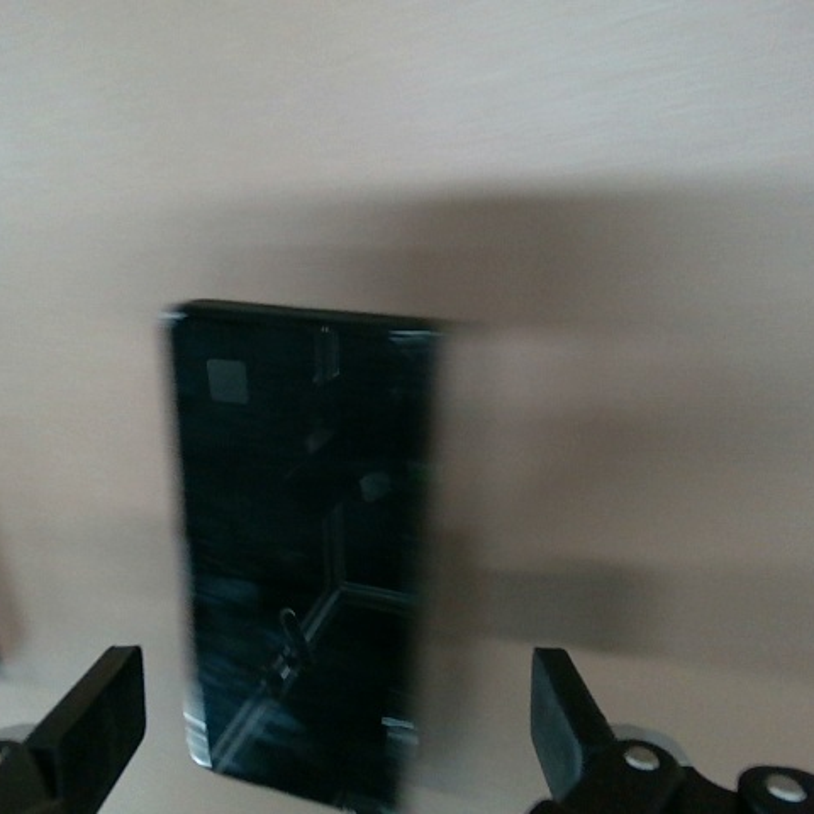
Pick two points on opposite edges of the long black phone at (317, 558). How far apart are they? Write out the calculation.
Physical size: about 6.4 cm
Endpoints: (185, 550), (420, 566)
Size in the image = sqrt((420 - 185)^2 + (566 - 550)^2) = 236 px
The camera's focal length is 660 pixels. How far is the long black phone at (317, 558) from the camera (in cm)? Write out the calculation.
Distance = focal length * physical size / size in the image = 660 * 6.4 / 236 = 17.9 cm
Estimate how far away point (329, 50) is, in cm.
13.8
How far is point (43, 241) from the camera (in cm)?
17.3
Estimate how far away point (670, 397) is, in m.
0.15
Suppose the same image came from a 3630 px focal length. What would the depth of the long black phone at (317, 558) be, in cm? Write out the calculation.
Distance = focal length * physical size / size in the image = 3630 * 6.4 / 236 = 98.4 cm
